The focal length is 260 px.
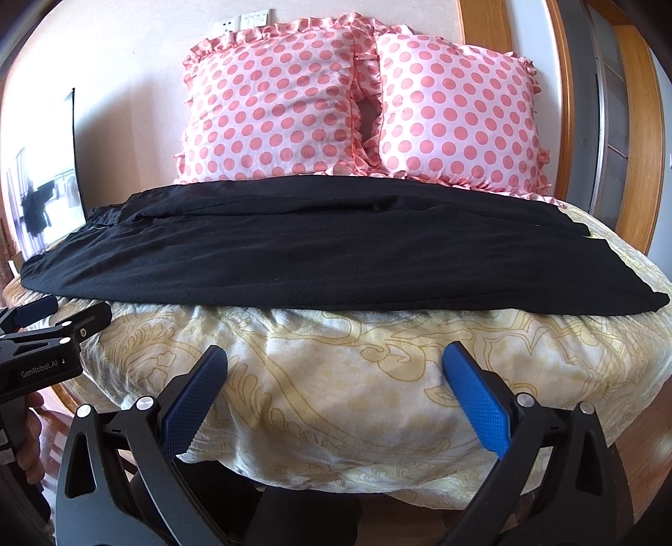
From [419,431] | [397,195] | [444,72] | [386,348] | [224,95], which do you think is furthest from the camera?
[224,95]

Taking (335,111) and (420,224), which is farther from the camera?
(335,111)

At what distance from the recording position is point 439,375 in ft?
0.337

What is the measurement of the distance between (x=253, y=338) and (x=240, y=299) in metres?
0.031

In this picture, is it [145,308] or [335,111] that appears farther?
[335,111]

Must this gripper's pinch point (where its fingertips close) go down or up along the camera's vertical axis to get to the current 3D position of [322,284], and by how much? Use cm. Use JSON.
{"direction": "up", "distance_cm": 3.0}

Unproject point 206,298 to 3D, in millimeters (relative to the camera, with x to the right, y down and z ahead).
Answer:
(-82, 16, 149)

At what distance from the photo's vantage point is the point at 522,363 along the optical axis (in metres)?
0.097

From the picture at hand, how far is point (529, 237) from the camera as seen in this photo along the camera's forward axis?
231mm

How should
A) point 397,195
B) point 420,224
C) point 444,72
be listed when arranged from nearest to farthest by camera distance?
1. point 420,224
2. point 397,195
3. point 444,72

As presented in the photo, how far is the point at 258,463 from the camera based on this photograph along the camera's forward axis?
0.097m

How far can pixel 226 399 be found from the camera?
9.8cm

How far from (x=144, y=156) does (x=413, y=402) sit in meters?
0.990

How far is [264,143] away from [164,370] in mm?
505

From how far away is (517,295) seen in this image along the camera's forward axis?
0.134m

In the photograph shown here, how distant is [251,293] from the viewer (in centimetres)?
15.1

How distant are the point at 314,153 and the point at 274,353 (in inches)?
18.39

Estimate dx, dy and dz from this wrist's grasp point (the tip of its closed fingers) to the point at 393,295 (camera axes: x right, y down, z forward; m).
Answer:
(0.030, -0.024, 0.009)

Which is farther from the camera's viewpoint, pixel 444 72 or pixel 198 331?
pixel 444 72

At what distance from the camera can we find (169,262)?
199 mm

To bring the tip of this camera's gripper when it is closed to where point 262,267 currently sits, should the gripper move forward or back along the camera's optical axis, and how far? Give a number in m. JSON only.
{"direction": "forward", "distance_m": 0.056}

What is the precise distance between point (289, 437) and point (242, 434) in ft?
0.070

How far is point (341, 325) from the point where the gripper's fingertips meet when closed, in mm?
11

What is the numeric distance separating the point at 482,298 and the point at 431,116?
0.442 meters

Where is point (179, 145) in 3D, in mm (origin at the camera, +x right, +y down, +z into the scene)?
(-485, -398, 625)

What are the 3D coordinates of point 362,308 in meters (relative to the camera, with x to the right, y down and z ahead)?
(0.015, 0.020, 0.143)

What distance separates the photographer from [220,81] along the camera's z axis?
453mm
